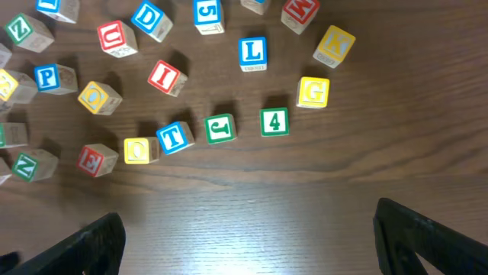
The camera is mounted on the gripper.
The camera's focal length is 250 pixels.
To center the cube seen at (116,33) on the tool axis, the gripper moves 14.8 cm to the left and 6.1 cm up.
Measured sideways from the fingers, the position of the wooden block seen at (101,99) is 16.8 cm to the left.
